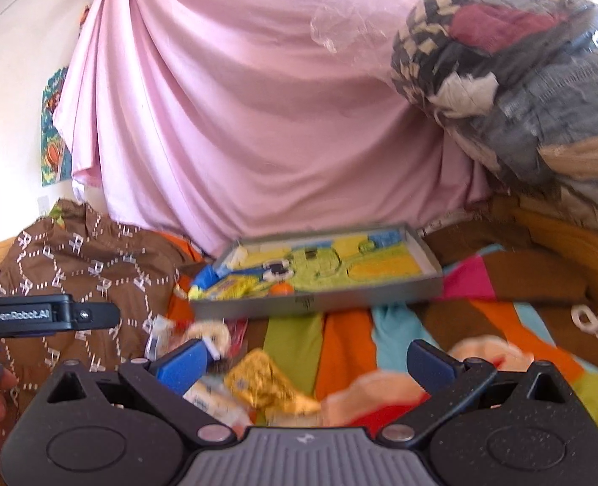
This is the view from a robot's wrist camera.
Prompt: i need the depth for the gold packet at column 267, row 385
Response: Around 0.330 meters.

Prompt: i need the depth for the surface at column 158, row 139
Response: Around 0.616 meters.

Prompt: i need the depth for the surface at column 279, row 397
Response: Around 0.317 meters.

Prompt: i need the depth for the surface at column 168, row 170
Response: Around 0.618 meters.

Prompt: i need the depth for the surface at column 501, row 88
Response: Around 0.312 meters.

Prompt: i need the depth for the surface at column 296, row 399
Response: Around 0.314 meters.

